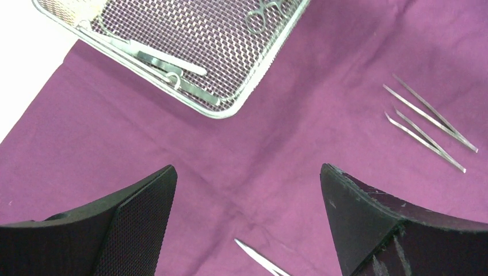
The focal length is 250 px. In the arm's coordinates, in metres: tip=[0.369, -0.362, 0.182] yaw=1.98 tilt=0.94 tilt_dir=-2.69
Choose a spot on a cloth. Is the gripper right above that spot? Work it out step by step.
Cloth: pixel (259, 149)
Spot straight below the gripper: (256, 163)
Offset right in the picture ~ 0.004 m
Offset up in the picture ~ 0.017 m
Picture right, in the arm's axes = (cos(yaw), sin(yaw)) = (cos(1.98), sin(1.98)) = (-0.398, 0.917)
Picture up, in the arm's axes = (-sin(yaw), cos(yaw)) = (-0.917, -0.398)
Move = offset right * picture right + offset up * picture up = 0.004 * (-0.398, 0.917) + 0.017 * (-0.917, -0.398) = (-0.017, -0.003) m
Goal = tip + move = (0.369, -0.362) + (-0.017, -0.003) = (0.352, -0.365) m
Distance to move = sqrt((-0.017)**2 + (-0.003)**2) = 0.017 m
Lined up (within 0.02 m)? 0.017 < 0.02, so yes
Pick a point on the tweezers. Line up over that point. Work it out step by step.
Tweezers: pixel (426, 142)
Spot straight below the gripper: (256, 163)
Offset right in the picture ~ 0.206 m
Offset up in the picture ~ 0.024 m
Picture right, in the arm's axes = (cos(yaw), sin(yaw)) = (cos(1.98), sin(1.98)) = (-0.398, 0.917)
Picture up, in the arm's axes = (-sin(yaw), cos(yaw)) = (-0.917, -0.398)
Move = offset right * picture right + offset up * picture up = 0.206 * (-0.398, 0.917) + 0.024 * (-0.917, -0.398) = (-0.104, 0.179) m
Goal = tip + move = (0.369, -0.362) + (-0.104, 0.179) = (0.265, -0.183) m
Distance to move = sqrt((-0.104)**2 + 0.179**2) = 0.207 m
Lined up to begin with (within 0.02 m)? 0.207 >= 0.02, so no
